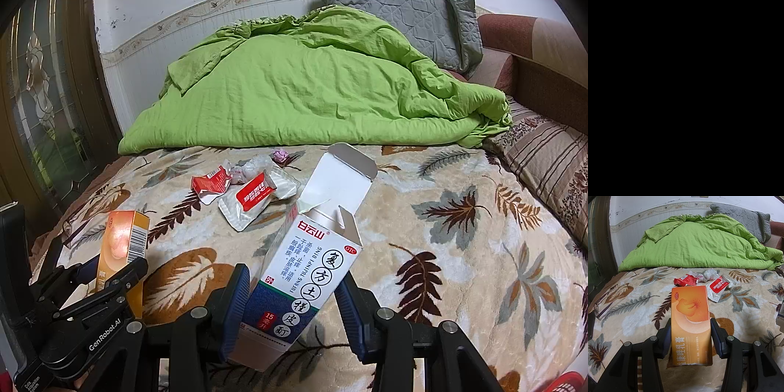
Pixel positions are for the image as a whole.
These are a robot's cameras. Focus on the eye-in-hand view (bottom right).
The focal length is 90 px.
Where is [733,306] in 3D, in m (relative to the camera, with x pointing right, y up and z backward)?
(0.135, -0.036, -0.236)

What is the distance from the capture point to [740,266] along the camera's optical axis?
457 millimetres

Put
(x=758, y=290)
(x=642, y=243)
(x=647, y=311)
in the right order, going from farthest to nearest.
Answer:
(x=642, y=243) > (x=758, y=290) > (x=647, y=311)

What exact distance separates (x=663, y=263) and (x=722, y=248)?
1.248 ft

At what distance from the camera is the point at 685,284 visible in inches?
12.64

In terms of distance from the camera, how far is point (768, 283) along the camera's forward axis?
1.049 feet

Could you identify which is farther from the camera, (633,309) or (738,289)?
(738,289)

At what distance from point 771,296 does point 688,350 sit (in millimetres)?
371

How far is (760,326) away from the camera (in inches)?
6.47

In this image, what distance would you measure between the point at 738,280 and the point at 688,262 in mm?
281

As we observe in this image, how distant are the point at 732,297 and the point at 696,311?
0.697 ft

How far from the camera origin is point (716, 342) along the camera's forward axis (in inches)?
3.06

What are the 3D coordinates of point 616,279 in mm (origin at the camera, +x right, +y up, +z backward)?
(-464, 101, -487)

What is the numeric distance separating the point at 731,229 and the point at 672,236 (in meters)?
0.47

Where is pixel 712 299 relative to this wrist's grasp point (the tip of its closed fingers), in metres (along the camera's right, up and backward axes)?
(0.070, 0.022, -0.144)

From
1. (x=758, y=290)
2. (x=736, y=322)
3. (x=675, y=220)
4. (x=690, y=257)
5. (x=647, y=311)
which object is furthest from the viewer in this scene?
(x=675, y=220)

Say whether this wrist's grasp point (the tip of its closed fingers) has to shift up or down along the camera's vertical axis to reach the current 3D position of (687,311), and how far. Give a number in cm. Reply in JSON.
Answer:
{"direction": "up", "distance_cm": 1.9}

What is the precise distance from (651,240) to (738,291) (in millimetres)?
615

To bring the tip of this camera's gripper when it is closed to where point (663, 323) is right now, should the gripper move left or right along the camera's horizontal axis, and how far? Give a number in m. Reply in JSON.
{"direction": "left", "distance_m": 0.062}

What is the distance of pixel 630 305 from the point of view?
0.909ft

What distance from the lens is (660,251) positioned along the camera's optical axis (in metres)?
0.51

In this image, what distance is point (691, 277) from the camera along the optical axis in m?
0.36

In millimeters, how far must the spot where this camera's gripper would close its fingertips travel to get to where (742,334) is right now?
126

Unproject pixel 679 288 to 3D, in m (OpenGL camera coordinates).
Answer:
(-0.008, 0.007, -0.119)

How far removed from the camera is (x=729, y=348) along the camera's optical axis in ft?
0.21

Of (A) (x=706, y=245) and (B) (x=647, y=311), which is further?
(A) (x=706, y=245)
